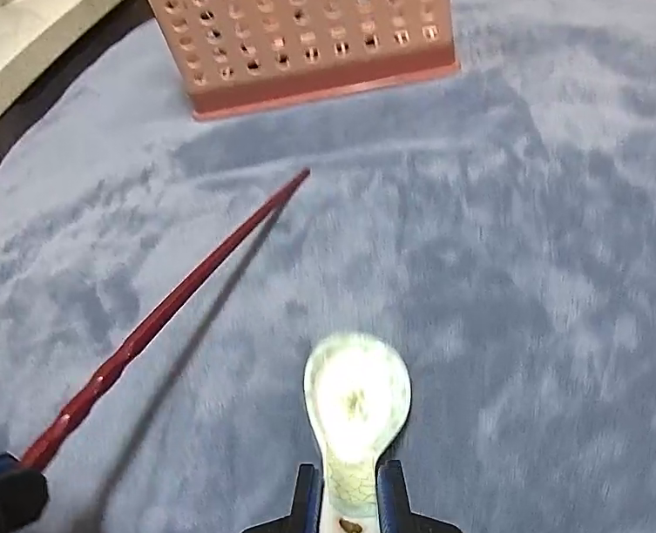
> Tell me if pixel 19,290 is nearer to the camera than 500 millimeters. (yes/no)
Yes
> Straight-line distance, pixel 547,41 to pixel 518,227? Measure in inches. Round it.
The actual distance between pixel 547,41 and pixel 518,227 is close to 8 inches.
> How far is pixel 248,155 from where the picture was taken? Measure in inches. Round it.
Measured from the camera, pixel 248,155 is 12 inches away.
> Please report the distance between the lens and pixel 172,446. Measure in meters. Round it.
The distance from the camera to pixel 172,446 is 0.19 meters.
